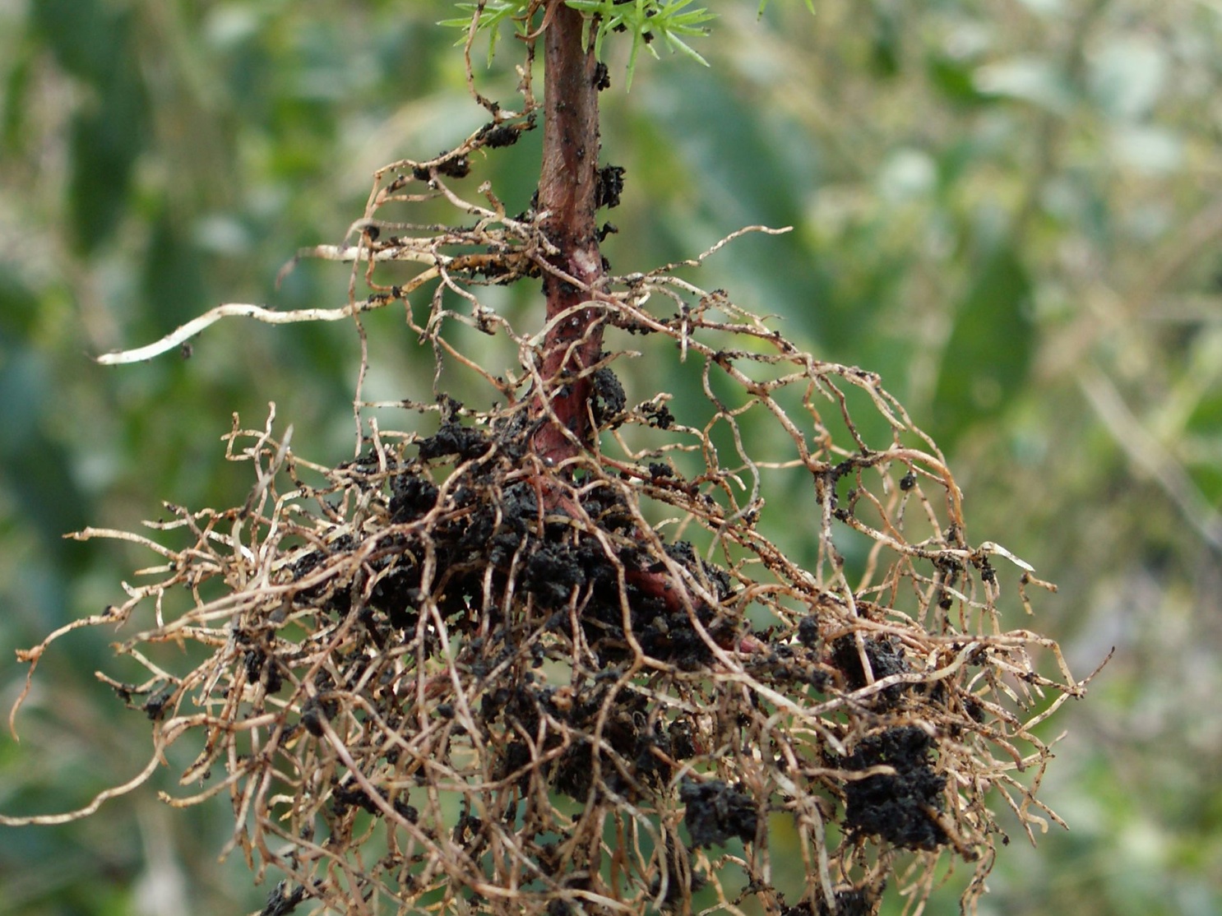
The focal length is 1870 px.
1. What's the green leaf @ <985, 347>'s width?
3.2 cm or so.
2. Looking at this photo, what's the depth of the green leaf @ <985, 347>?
72.1 cm from the camera.
